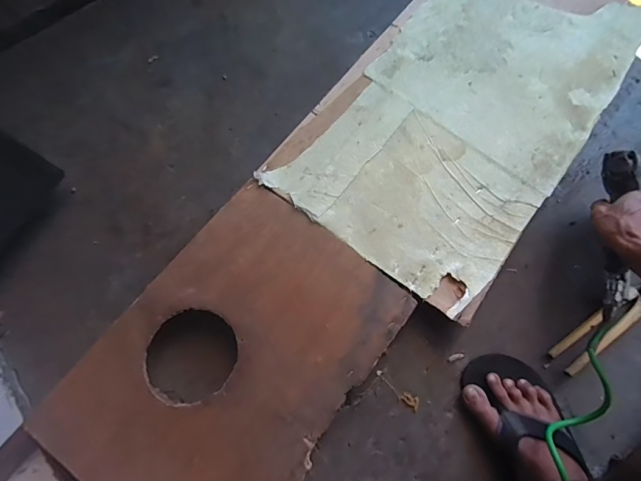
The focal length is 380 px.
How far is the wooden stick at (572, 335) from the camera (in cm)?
59.7
